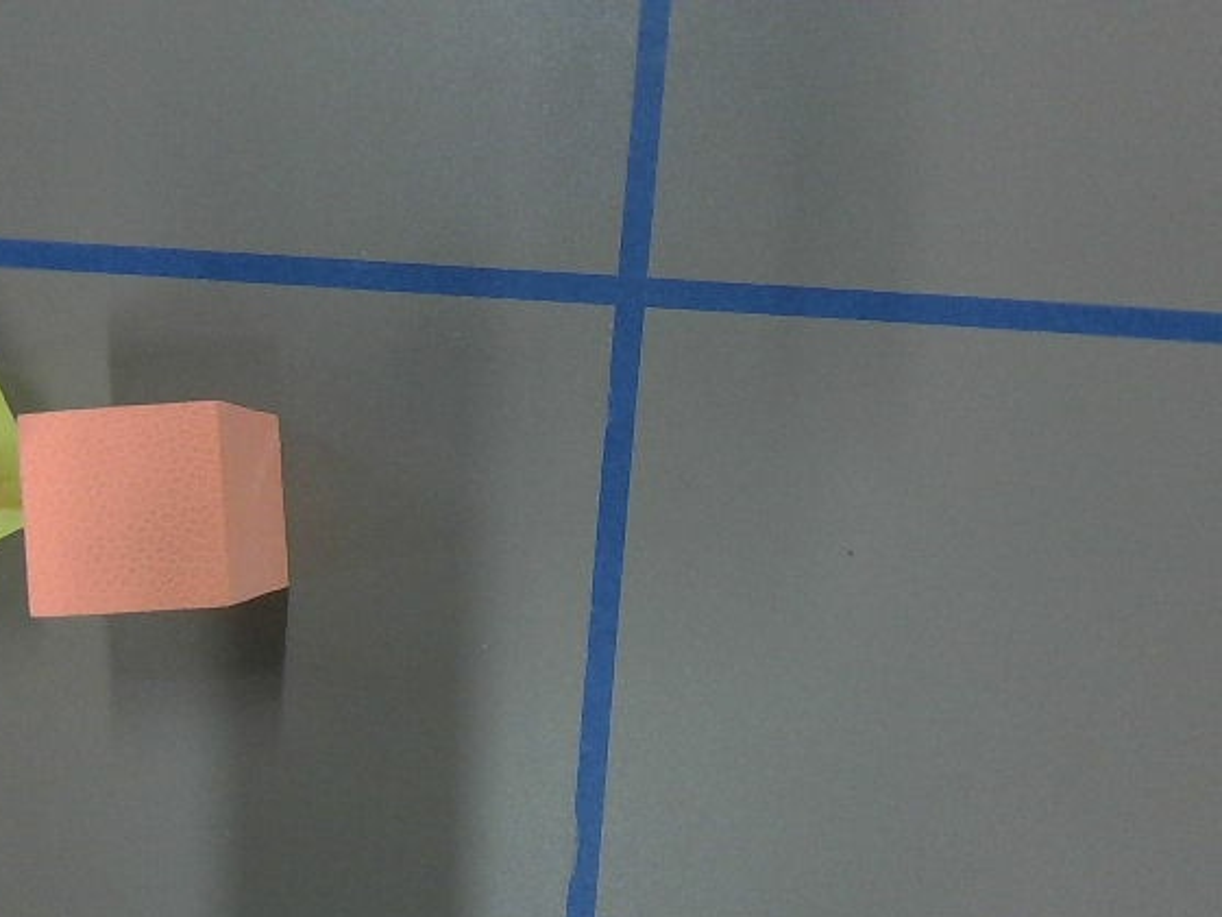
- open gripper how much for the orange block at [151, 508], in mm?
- 81 mm
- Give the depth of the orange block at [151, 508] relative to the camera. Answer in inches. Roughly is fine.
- 12 in
